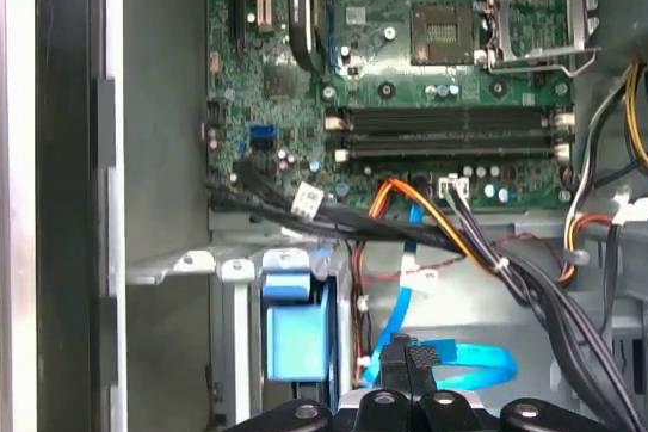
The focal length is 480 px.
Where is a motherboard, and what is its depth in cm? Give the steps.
Location: (393, 31)
Edges: (208, 47), (575, 52)
Apparent size = √((575 - 208)² + (52 - 47)²) = 367 px
Actual size ≈ 24.0 cm
Distance from the camera = focal length × actual size / apparent size = 480 × 24.0 / 367 = 31.4 cm
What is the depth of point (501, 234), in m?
0.327
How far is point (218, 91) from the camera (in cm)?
31.7
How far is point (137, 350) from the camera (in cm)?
22.5
